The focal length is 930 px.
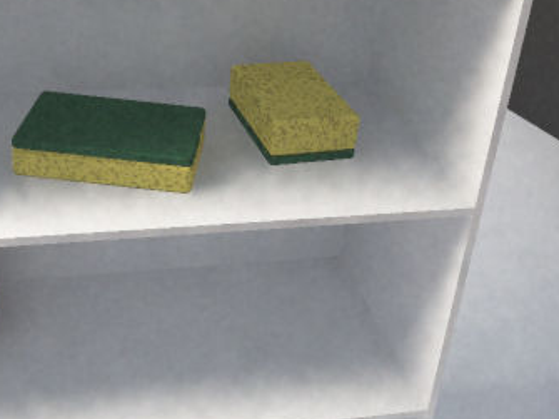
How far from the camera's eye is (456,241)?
23.11 inches

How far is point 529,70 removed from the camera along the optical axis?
142.3 cm

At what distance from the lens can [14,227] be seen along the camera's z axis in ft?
1.621

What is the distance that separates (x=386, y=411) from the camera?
640 mm
